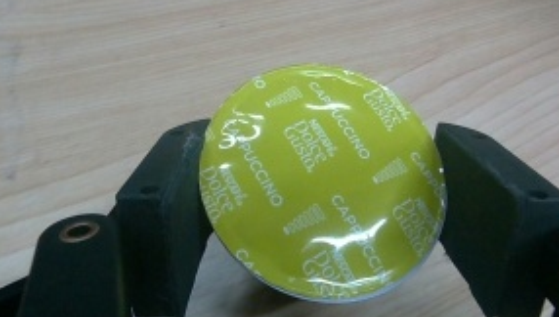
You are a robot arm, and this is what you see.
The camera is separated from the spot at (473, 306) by 12.7 cm.
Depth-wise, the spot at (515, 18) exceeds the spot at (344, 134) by 12.5 cm.
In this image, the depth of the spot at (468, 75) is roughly 18.3 cm.
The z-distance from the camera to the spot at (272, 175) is 8.0 cm.
